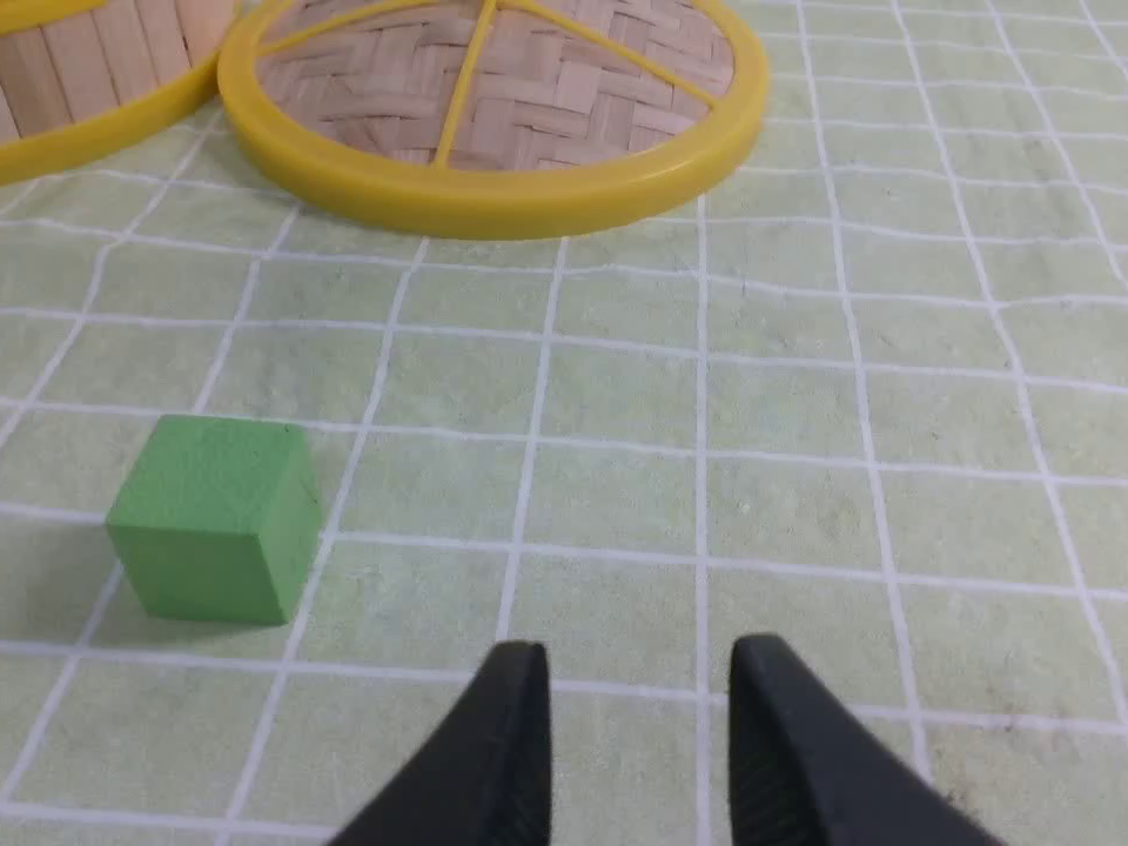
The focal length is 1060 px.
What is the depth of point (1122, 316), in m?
0.346
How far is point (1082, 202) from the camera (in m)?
0.394
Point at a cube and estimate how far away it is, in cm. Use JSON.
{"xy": [214, 517], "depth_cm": 23.3}
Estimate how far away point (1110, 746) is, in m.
0.237
